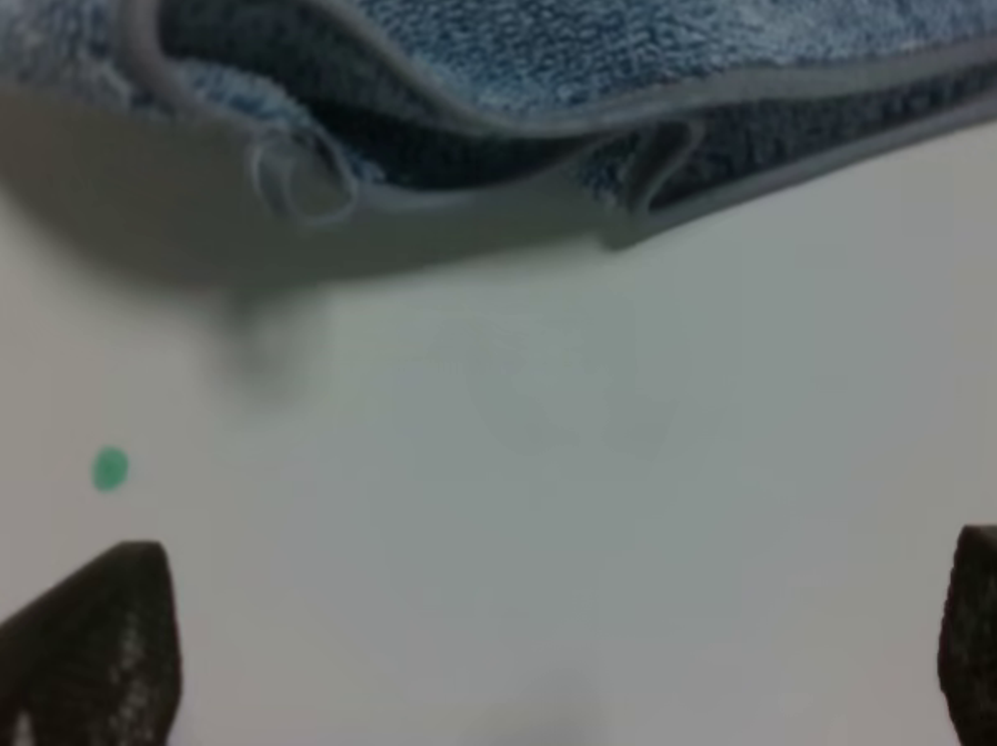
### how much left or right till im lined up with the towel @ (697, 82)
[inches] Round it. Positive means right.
+1

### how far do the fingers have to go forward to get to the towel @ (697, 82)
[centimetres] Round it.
9

